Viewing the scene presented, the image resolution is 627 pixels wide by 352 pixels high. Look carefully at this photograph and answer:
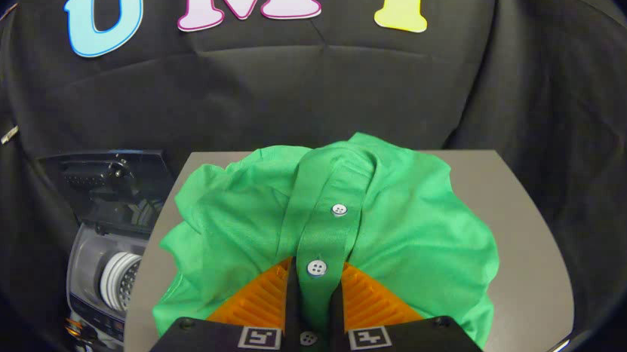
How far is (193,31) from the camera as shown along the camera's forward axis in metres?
0.460

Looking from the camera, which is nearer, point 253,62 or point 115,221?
point 115,221

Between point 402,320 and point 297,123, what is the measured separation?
0.684 m

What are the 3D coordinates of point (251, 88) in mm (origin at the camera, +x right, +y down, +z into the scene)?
(-168, -268, 612)

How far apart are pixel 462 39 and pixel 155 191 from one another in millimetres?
869

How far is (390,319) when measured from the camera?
82 millimetres

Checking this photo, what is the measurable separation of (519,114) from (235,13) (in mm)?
825

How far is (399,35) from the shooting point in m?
0.543

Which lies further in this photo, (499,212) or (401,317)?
(499,212)

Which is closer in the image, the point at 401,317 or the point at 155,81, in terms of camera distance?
the point at 401,317

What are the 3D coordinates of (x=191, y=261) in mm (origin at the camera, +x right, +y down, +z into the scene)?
(-80, 65, 138)

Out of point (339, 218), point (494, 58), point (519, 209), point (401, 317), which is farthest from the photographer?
point (494, 58)

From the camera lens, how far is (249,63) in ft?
1.839

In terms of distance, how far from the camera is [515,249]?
0.154 m

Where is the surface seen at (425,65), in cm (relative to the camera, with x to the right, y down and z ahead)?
(33.0, -37.2, 60.8)

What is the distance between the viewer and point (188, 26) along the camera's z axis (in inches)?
17.58

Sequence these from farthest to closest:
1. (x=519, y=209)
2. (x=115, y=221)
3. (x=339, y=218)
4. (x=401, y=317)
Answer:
1. (x=115, y=221)
2. (x=519, y=209)
3. (x=339, y=218)
4. (x=401, y=317)

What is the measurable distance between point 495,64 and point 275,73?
0.658 metres

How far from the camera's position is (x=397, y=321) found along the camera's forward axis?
0.261 ft

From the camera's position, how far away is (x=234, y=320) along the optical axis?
0.081 metres

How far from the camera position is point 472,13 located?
17.77 inches

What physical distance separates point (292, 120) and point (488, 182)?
0.578m

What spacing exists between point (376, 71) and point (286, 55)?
0.846 ft
